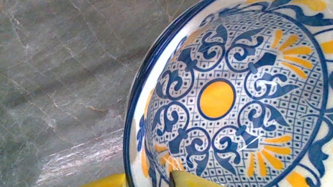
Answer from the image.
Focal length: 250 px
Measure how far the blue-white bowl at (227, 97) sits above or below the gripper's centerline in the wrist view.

Up: 7 millimetres

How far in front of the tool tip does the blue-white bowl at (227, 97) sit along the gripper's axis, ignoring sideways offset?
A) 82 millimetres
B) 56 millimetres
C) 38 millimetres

B

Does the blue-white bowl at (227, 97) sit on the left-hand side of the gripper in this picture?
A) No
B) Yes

A

